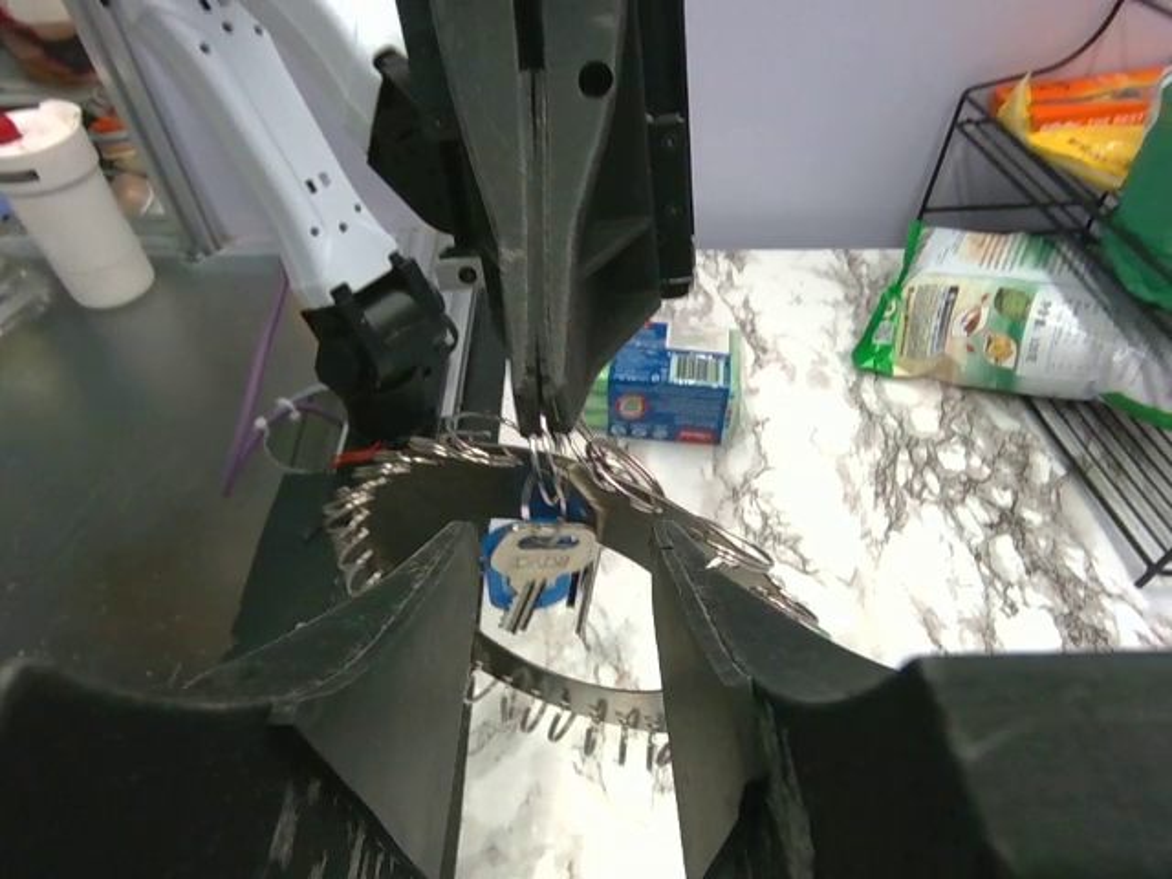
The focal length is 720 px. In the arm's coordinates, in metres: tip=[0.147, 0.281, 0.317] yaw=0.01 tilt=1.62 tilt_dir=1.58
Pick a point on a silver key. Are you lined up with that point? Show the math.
Silver key: at (535, 553)
Going straight down, the gripper lands at: (567, 878)
Gap right in the image ~ -0.006 m
Gap up in the image ~ 0.008 m
Image right, in the arm's axes = (cos(yaw), sin(yaw)) = (cos(0.01), sin(0.01)) = (1.000, 0.010)
Image up, in the arm's axes = (-sin(yaw), cos(yaw)) = (-0.010, 1.000)
Move = gap right * image right + gap up * image up = -0.006 * (1.000, 0.010) + 0.008 * (-0.010, 1.000) = (-0.006, 0.008) m
Target = tip + move = (0.147, 0.281) + (-0.006, 0.008) = (0.141, 0.289) m
Length of the move = sqrt((-0.006)**2 + 0.008**2) = 0.010 m
Lined up (within 0.02 m)? 0.010 < 0.02, so yes
